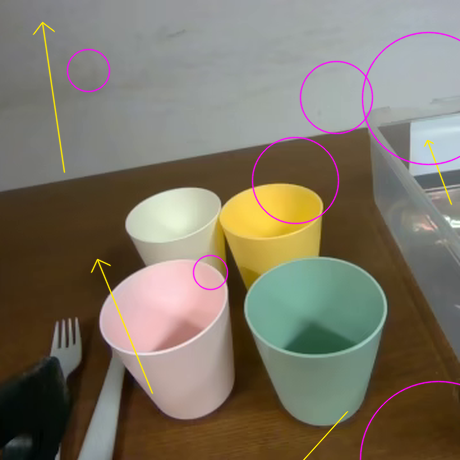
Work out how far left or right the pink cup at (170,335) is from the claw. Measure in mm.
70 to the left
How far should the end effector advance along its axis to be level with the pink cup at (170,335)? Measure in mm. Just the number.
159
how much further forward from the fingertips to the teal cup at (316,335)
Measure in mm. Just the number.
154
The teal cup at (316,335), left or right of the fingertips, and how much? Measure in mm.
32 to the right
